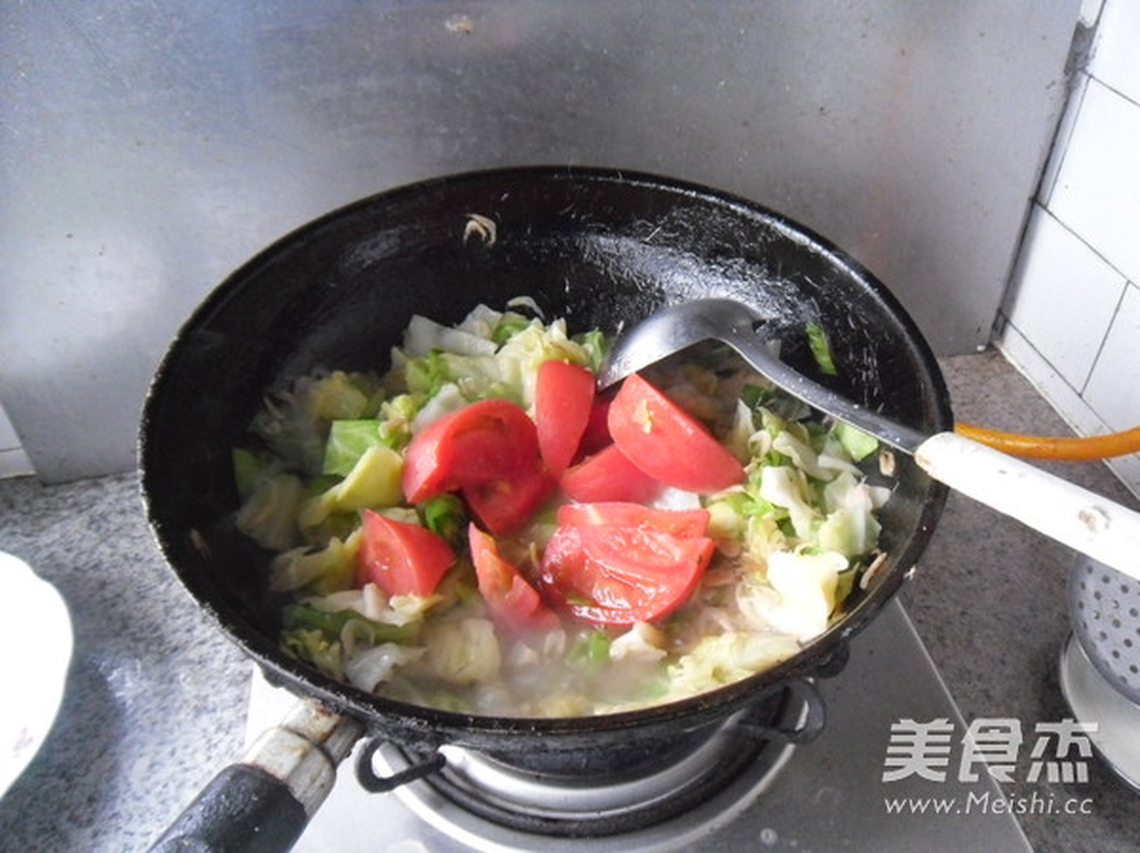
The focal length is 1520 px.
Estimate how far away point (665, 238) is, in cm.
71.4
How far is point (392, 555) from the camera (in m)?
0.64
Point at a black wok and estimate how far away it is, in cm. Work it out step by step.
Location: (443, 282)
Edges: (141, 435), (916, 333)
Size in pixels = √((916 - 141)² + (435 - 333)²) = 782 px
Physical size ≈ 35.1 cm
Depth = focal length · physical size / size in pixels = 1520 · 35.1 / 782 = 68.2 cm
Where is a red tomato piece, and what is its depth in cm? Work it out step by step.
Location: (622, 570)
Edges: (540, 574), (707, 565)
Size in pixels = √((707 - 540)² + (574 - 565)²) = 167 px
Physical size ≈ 7.0 cm
Depth = focal length · physical size / size in pixels = 1520 · 7.0 / 167 = 63.7 cm
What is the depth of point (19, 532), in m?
0.79
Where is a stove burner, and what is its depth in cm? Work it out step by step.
Location: (612, 798)
Edges: (418, 814), (814, 726)
Size in pixels = √((814 - 418)² + (814 - 726)²) = 406 px
Physical size ≈ 16.8 cm
Depth = focal length · physical size / size in pixels = 1520 · 16.8 / 406 = 62.9 cm
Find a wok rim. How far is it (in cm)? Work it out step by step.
Location: (525, 724)
Edges: (154, 530), (952, 422)
Size in pixels = √((952 - 154)² + (530 - 422)²) = 805 px
Physical size ≈ 27.7 cm
Depth = focal length · physical size / size in pixels = 1520 · 27.7 / 805 = 52.3 cm
